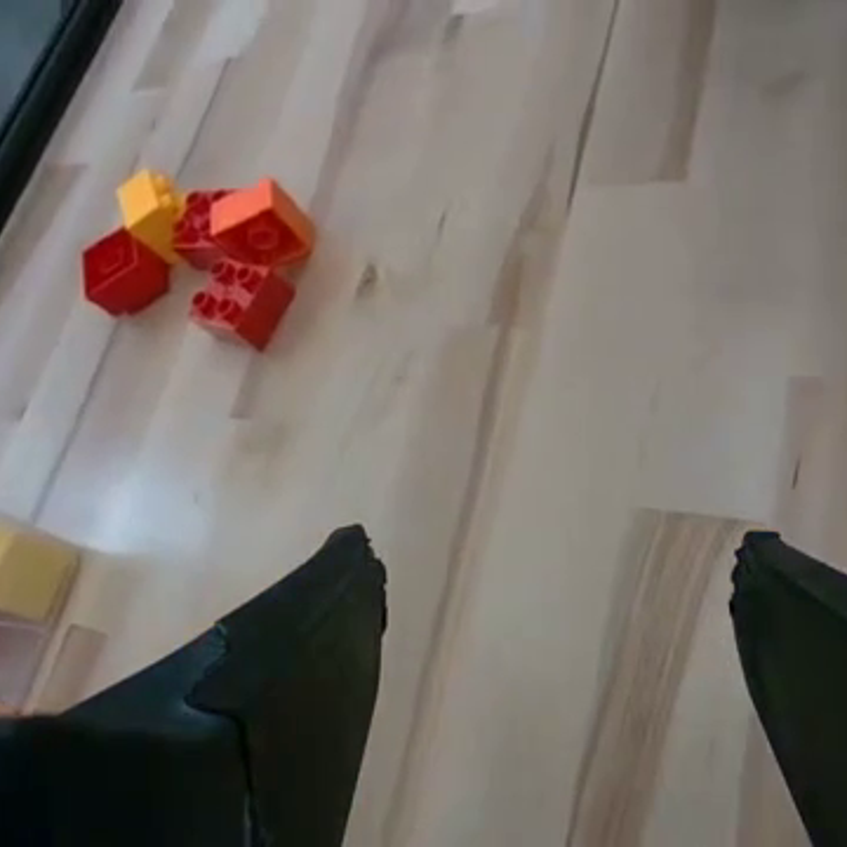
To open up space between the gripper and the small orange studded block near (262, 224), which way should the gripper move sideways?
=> right
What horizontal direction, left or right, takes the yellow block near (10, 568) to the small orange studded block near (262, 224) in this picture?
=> right
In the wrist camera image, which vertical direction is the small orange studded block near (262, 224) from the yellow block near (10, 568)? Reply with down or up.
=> up
